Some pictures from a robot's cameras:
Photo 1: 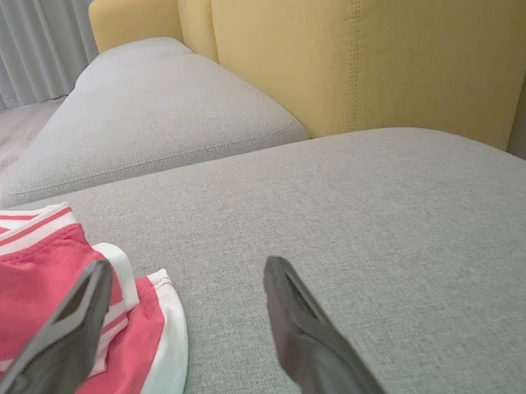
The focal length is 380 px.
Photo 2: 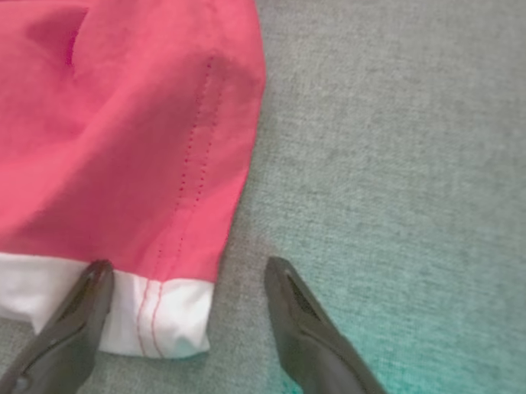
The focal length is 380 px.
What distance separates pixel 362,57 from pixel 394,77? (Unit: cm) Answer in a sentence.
It's about 1.3 cm.
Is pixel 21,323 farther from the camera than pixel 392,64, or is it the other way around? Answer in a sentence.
That's pixel 392,64.
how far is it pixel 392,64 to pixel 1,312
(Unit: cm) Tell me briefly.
roughly 14.5 cm
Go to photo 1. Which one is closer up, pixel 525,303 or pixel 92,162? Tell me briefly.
Pixel 525,303.
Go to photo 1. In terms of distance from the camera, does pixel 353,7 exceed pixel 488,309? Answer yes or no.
Yes
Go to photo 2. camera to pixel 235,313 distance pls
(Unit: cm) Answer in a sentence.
It's roughly 9.9 cm from the lens.
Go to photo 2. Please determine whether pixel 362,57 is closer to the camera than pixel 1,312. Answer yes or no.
No
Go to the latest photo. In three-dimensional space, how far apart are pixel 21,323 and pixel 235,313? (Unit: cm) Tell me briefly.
Estimated: 6.2 cm.
